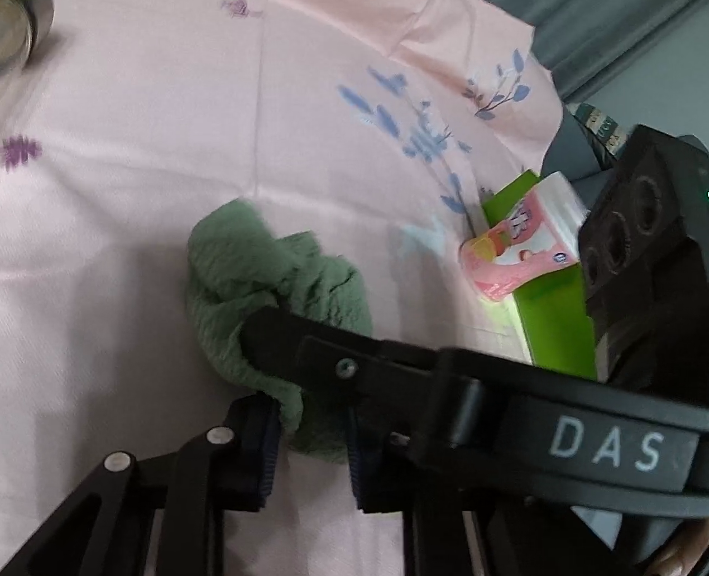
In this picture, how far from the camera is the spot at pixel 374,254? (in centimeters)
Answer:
Around 20.0 cm.
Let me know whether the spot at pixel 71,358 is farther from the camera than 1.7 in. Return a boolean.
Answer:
true
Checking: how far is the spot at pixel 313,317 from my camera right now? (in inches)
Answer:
Roughly 4.5 in from the viewpoint.
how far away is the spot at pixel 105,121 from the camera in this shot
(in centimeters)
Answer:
The camera is 12.3 cm from the spot at pixel 105,121.
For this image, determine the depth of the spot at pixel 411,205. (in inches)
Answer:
I'd say 10.0 in.
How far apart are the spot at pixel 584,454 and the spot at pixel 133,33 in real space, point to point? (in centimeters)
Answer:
The distance is about 30.2 cm.
